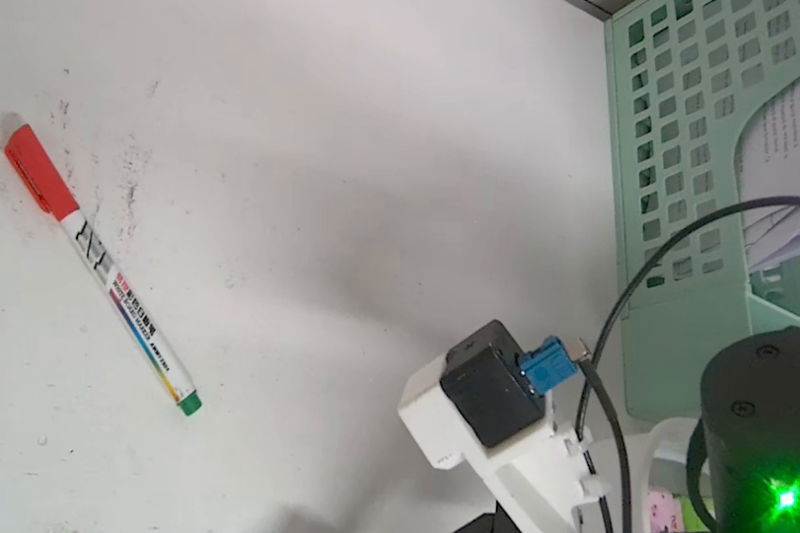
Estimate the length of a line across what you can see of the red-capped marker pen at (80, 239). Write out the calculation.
Actual span ~ 14.1 cm
Endpoints: (13, 134), (193, 413)
Span in the image = sqrt((193 - 13)**2 + (413 - 134)**2) = 332 px
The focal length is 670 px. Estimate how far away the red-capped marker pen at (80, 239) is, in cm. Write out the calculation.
Distance = focal length * actual span / span in the image = 670 * 14.1 / 332 = 28.5 cm
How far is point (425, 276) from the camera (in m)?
0.404
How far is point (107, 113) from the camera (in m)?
0.329
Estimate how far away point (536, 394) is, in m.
0.245
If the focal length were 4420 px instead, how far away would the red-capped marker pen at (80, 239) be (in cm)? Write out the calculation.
Distance = focal length * actual span / span in the image = 4420 * 14.1 / 332 = 187.7 cm
